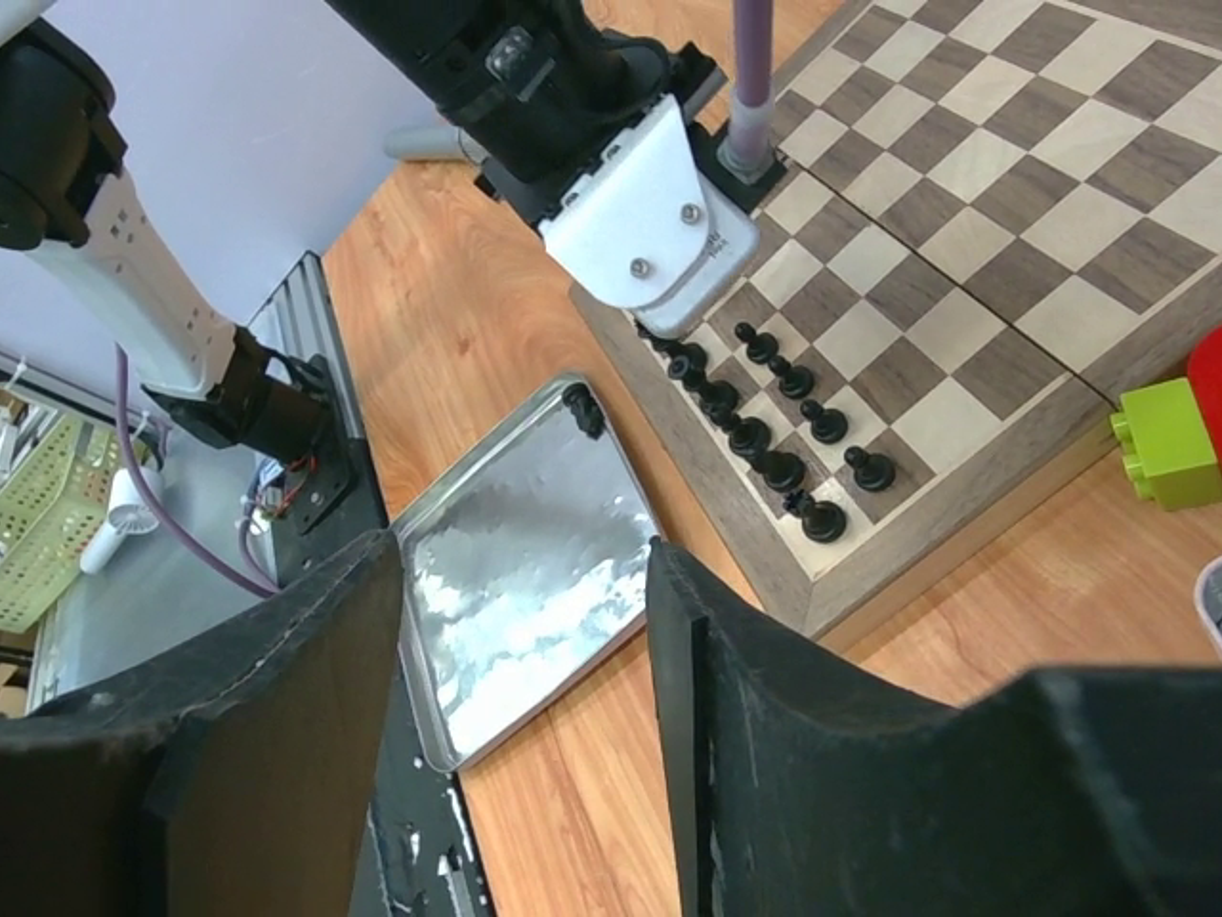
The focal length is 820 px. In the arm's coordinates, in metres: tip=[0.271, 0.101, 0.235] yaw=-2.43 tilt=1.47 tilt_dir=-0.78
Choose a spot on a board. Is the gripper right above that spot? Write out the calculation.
Board: pixel (1070, 182)
Spot straight below the gripper: (895, 750)
Offset right in the image ≈ 0.116 m
Offset up in the image ≈ 0.200 m
Image right, in the arm's axes = (cos(yaw), sin(yaw)) = (cos(-2.43), sin(-2.43)) = (-0.757, -0.653)
Image up, in the arm's axes = (-sin(yaw), cos(yaw)) = (0.653, -0.757)
Move = offset right · image right + offset up · image up = 0.116 · (-0.757, -0.653) + 0.200 · (0.653, -0.757) = (0.043, -0.227) m
Target = tip + move = (0.271, 0.101) + (0.043, -0.227) = (0.314, -0.126) m
Distance to move = √(0.043² + (-0.227)²) = 0.231 m
Lined up (within 0.02 m)? 0.231 ≥ 0.02, so no
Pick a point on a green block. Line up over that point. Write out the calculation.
Green block: pixel (1171, 463)
Spot straight below the gripper: (895, 750)
Offset right in the image ≈ 0.105 m
Offset up in the image ≈ 0.070 m
Image right, in the arm's axes = (cos(yaw), sin(yaw)) = (cos(-2.43), sin(-2.43)) = (-0.757, -0.653)
Image up, in the arm's axes = (-sin(yaw), cos(yaw)) = (0.653, -0.757)
Move = offset right · image right + offset up · image up = 0.105 · (-0.757, -0.653) + 0.070 · (0.653, -0.757) = (-0.034, -0.122) m
Target = tip + move = (0.271, 0.101) + (-0.034, -0.122) = (0.237, -0.021) m
Distance to move = √((-0.034)² + (-0.122)²) = 0.127 m
Lined up to begin with (within 0.02 m)? 0.127 ≥ 0.02, so no
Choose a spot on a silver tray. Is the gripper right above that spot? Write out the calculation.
Silver tray: pixel (524, 533)
Spot straight below the gripper: (895, 750)
Offset right in the image ≈ -0.197 m
Offset up in the image ≈ 0.156 m
Image right, in the arm's axes = (cos(yaw), sin(yaw)) = (cos(-2.43), sin(-2.43)) = (-0.757, -0.653)
Image up, in the arm's axes = (-sin(yaw), cos(yaw)) = (0.653, -0.757)
Move = offset right · image right + offset up · image up = -0.197 · (-0.757, -0.653) + 0.156 · (0.653, -0.757) = (0.251, 0.011) m
Target = tip + move = (0.271, 0.101) + (0.251, 0.011) = (0.522, 0.112) m
Distance to move = √(0.251² + 0.011²) = 0.251 m
Lined up (within 0.02 m)? 0.251 ≥ 0.02, so no
